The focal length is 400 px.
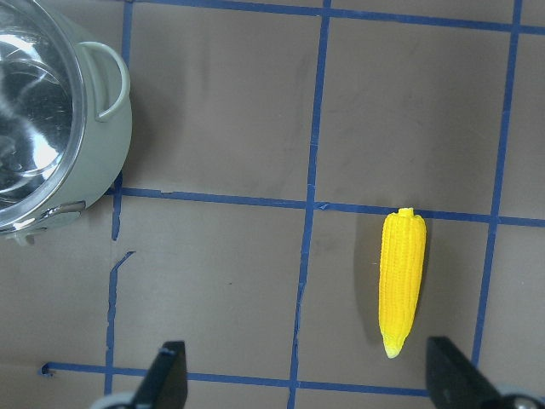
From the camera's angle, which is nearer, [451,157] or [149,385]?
[149,385]

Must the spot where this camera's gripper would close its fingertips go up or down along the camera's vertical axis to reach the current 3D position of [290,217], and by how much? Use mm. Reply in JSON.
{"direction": "up", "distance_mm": 43}

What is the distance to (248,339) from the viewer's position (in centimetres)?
51.2

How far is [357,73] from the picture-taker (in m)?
0.485

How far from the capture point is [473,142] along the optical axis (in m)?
0.491

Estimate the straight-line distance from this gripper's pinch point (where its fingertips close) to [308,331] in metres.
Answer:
0.367

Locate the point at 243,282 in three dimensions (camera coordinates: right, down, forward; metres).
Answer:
(-0.038, 0.098, 0.506)

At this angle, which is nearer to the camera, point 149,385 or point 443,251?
point 149,385

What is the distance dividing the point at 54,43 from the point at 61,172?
4.53 inches

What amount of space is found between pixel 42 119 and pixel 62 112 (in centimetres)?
2.5

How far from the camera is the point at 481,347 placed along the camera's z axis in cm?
51.2

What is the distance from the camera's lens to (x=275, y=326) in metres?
0.511

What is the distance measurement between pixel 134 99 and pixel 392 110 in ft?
1.047

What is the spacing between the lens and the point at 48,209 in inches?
15.01

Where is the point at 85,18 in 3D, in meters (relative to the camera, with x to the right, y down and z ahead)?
(-0.229, -0.229, 0.481)

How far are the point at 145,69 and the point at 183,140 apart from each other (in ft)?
0.320

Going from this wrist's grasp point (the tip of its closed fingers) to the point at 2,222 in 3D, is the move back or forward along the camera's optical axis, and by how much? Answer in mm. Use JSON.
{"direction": "forward", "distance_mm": 207}

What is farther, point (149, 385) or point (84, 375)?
point (84, 375)

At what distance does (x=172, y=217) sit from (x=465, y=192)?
14.58 inches

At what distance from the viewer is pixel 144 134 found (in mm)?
492

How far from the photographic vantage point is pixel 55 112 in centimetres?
44.5

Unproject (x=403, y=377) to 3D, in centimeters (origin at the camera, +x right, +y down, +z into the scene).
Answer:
(16.9, 22.3, 51.5)

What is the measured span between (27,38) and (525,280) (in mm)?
647

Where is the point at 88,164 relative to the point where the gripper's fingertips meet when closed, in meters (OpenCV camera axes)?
(-0.194, -0.098, 0.228)

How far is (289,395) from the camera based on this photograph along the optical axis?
51.8 cm
